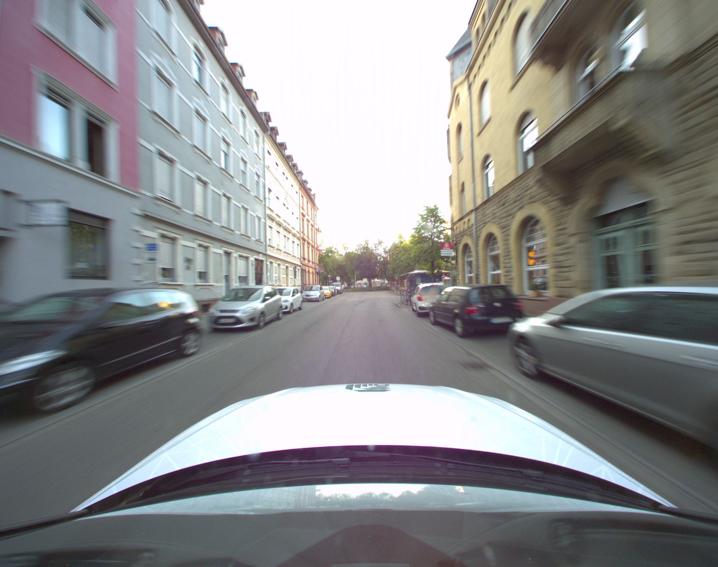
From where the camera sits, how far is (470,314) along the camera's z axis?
695 centimetres

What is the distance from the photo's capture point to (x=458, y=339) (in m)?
7.17

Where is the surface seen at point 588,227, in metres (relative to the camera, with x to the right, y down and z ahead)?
(6.40, -1.54, 7.66)

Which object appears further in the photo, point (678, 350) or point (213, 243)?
point (213, 243)

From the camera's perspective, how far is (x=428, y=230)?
31.9 meters

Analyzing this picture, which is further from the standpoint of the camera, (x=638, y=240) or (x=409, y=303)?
(x=409, y=303)

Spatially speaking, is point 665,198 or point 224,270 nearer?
point 665,198

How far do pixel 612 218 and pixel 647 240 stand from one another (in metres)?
2.81

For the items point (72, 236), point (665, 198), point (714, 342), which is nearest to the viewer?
point (714, 342)

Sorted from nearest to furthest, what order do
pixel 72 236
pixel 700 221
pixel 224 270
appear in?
pixel 700 221 < pixel 72 236 < pixel 224 270

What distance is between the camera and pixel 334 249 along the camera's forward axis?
205 ft

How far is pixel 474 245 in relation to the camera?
602 inches

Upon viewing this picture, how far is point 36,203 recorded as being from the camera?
707cm

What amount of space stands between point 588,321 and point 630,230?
18.3 feet

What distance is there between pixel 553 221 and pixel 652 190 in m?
3.02

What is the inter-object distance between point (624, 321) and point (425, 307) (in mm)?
9115

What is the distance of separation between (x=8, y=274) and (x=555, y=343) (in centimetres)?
1185

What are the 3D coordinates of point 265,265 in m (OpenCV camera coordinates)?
(-8.70, -1.42, 23.70)

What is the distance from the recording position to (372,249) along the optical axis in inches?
2413

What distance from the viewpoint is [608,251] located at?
7.28 meters

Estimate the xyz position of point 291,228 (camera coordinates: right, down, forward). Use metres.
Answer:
(-8.89, -6.51, 33.10)

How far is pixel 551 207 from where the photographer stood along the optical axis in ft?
28.8

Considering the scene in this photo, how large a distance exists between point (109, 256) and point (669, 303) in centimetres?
1338
